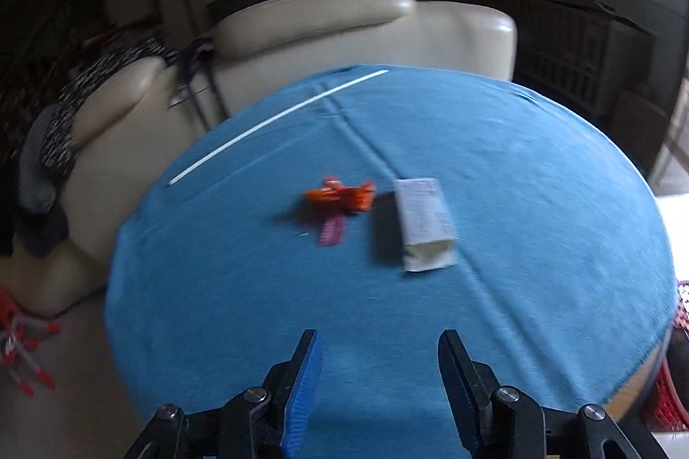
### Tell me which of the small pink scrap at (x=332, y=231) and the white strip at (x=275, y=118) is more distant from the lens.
the white strip

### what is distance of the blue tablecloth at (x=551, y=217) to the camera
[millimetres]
302 millimetres

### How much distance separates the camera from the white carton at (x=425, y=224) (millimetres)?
287 millimetres

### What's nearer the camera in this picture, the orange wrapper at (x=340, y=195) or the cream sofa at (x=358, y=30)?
the orange wrapper

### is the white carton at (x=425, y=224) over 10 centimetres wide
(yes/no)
no

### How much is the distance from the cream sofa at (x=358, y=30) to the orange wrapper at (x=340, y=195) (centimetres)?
58.9 centimetres

